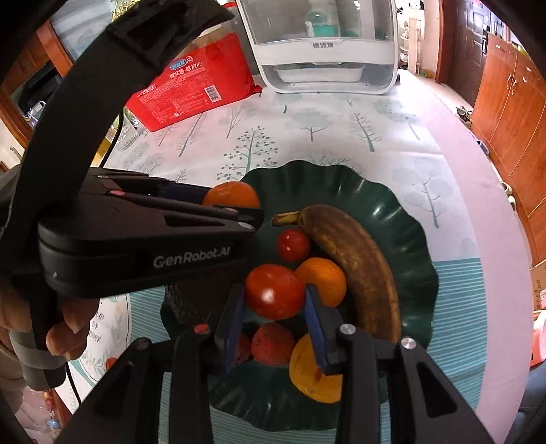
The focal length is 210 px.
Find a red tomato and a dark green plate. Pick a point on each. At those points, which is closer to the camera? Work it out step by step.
Red tomato: at (275, 295), depth ≈ 10.6 cm
Dark green plate: at (256, 392), depth ≈ 13.1 cm
Comparison: 10.6 < 13.1
Closer: red tomato
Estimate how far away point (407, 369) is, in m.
0.051
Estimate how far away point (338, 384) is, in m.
0.092
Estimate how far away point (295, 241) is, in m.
0.165
